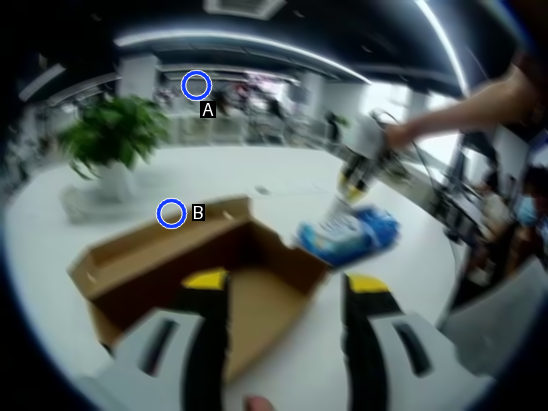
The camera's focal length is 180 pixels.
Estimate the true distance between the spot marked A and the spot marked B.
6.67 metres
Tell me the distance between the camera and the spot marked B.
0.39 metres
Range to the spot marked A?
4.96 metres
